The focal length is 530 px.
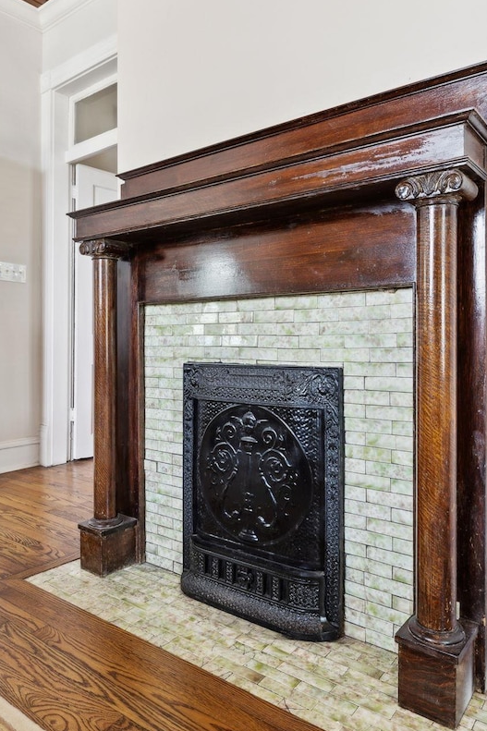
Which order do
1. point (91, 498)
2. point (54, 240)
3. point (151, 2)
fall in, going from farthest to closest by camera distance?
point (54, 240)
point (91, 498)
point (151, 2)

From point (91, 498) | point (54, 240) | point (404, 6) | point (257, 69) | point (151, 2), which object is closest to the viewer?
point (404, 6)

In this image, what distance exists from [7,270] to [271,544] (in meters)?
2.79

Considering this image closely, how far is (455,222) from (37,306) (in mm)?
3230

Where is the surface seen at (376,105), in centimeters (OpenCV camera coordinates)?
(38, -74, 147)

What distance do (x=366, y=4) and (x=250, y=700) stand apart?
6.44 feet

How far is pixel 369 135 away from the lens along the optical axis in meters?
1.25

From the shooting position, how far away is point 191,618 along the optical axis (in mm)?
1737

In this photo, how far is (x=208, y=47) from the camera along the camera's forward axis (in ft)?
6.52

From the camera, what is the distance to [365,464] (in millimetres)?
1547

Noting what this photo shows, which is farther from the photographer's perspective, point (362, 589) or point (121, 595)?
point (121, 595)

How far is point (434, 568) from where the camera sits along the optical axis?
1.27 metres

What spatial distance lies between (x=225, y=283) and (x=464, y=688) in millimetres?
1318

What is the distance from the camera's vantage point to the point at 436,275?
1221 mm

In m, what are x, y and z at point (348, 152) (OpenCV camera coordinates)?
(0.27, -0.54, 1.30)

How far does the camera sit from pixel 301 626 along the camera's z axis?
162 centimetres

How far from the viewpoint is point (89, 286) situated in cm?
397

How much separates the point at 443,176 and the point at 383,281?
13.6 inches

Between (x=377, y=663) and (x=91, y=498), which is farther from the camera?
(x=91, y=498)

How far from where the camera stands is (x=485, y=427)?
1339mm

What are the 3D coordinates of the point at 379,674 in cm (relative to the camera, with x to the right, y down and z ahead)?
(36, 81, 144)

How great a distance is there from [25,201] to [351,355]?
3021mm

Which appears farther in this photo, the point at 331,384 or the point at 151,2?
the point at 151,2
